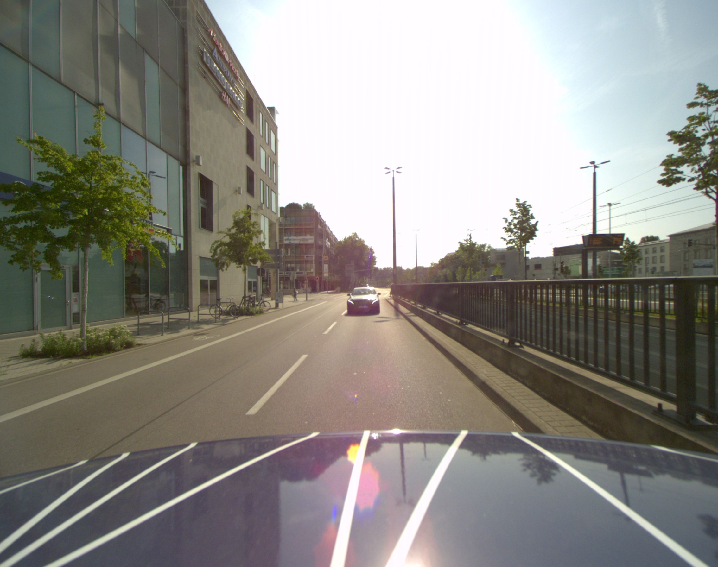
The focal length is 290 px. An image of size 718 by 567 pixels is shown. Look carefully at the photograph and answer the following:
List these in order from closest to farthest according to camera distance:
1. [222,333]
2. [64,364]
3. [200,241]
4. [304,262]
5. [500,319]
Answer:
[500,319] < [64,364] < [222,333] < [200,241] < [304,262]

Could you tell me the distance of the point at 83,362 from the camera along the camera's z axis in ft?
24.3

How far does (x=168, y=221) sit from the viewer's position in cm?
1657

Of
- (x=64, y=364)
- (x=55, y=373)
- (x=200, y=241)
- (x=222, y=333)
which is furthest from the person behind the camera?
(x=200, y=241)

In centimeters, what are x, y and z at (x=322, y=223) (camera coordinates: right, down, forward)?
(-959, -1647, 7969)

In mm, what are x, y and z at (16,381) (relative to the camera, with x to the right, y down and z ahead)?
(-6707, 1922, 5869)

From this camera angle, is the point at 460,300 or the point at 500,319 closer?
the point at 500,319

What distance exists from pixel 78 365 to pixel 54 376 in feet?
3.30

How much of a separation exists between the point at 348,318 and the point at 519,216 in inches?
485

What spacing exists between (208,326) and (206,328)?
309 millimetres

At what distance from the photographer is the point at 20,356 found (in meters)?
7.42

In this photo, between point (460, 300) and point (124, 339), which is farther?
point (124, 339)

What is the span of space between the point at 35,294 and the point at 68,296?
106 cm

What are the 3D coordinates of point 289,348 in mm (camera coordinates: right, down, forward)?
(-1918, 1810, 8124)

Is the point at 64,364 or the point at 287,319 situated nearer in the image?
the point at 64,364

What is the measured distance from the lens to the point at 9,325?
9.36m

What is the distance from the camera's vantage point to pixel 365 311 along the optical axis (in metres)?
15.3

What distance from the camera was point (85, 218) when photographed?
25.2 ft

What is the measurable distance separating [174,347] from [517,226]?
18.0 meters

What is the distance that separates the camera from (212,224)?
20.6 m

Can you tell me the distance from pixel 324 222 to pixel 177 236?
57.8 metres

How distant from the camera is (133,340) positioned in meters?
9.94

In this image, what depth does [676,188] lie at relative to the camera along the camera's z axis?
7.56 metres
